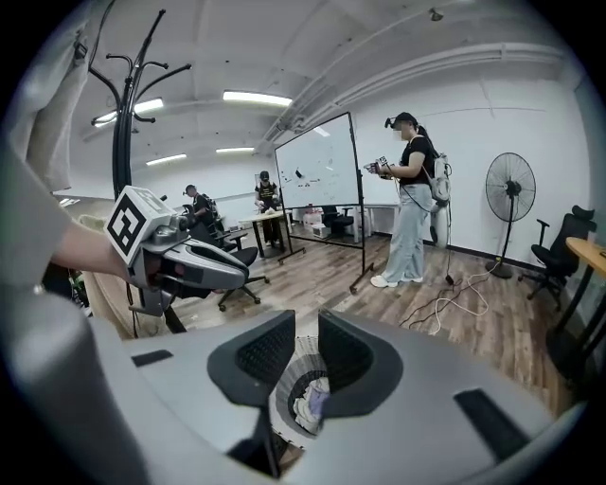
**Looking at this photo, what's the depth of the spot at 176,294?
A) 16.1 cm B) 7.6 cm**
A

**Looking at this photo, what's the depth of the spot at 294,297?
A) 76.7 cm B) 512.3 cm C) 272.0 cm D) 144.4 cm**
D

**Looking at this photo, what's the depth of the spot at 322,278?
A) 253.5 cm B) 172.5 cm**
B

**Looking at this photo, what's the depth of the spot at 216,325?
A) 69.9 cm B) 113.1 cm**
B

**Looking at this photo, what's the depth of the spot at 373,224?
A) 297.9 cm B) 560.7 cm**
A

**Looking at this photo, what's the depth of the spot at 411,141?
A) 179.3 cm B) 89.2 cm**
B

